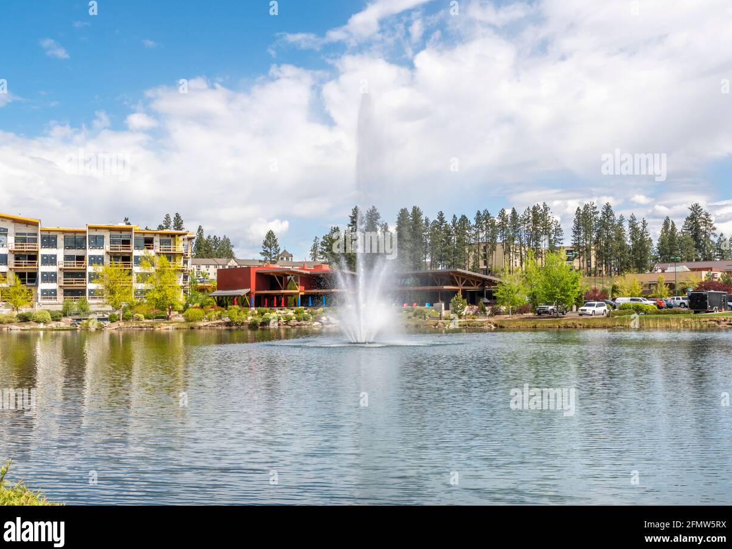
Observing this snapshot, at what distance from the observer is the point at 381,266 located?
57625 mm

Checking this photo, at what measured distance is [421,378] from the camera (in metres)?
32.0

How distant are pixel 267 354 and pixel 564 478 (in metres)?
34.6

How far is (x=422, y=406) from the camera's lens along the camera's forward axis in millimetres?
24124

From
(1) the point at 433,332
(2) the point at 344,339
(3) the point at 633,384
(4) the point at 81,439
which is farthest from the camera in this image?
(1) the point at 433,332

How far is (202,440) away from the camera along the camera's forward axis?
18796 mm

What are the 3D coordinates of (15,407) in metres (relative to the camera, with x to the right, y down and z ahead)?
(-14.29, 5.44, 24.47)

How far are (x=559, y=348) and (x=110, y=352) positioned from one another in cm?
3692

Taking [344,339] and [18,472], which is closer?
[18,472]

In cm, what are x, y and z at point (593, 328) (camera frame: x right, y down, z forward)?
(2837, 682, 7503)

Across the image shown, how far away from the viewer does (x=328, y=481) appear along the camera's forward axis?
14.6m

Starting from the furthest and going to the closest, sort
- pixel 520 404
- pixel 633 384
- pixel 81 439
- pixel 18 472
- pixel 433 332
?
pixel 433 332 > pixel 633 384 > pixel 520 404 > pixel 81 439 > pixel 18 472

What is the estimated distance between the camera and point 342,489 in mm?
14125

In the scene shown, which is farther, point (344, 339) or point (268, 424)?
point (344, 339)

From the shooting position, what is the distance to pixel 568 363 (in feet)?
124

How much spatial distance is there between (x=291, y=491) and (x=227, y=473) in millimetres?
2381

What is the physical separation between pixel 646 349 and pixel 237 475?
39809mm

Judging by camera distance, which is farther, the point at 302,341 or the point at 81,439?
the point at 302,341

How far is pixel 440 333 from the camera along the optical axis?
2908 inches

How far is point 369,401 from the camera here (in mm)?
25292

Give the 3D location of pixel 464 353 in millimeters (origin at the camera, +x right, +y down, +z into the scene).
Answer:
(7418, 5976, 45294)

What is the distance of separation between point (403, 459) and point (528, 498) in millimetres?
4251
